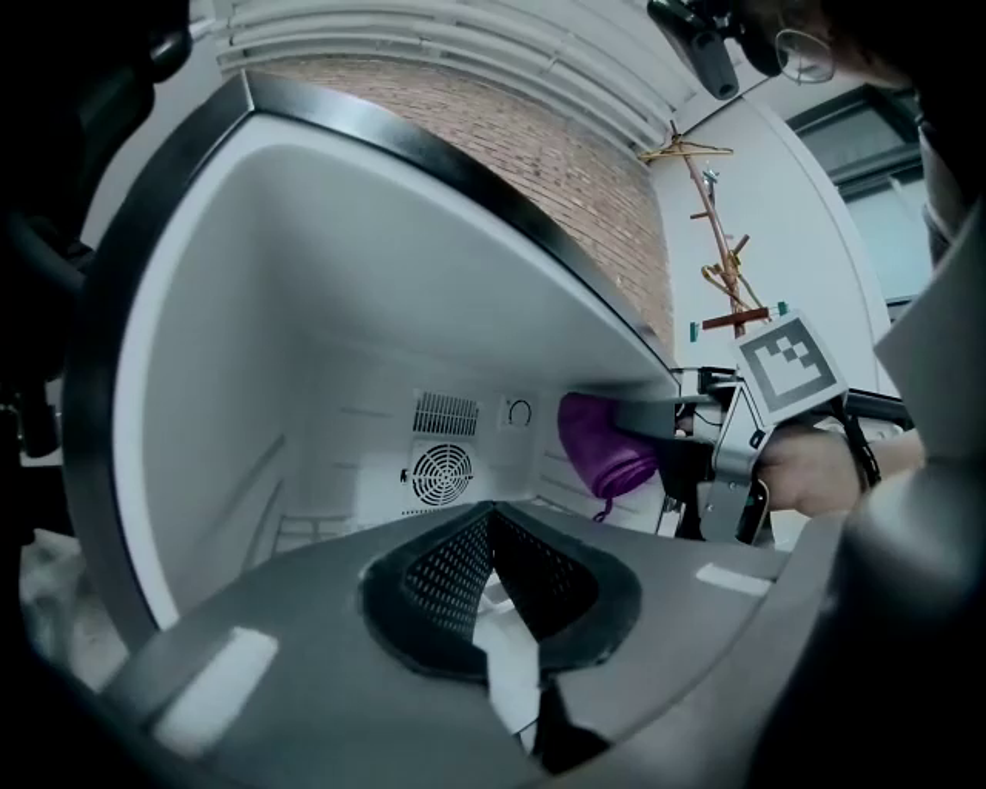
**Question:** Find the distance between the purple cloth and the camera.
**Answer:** About 203 millimetres

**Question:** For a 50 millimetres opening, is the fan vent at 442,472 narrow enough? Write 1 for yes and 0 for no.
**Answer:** 0

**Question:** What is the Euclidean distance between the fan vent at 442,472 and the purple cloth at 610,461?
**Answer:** About 196 millimetres

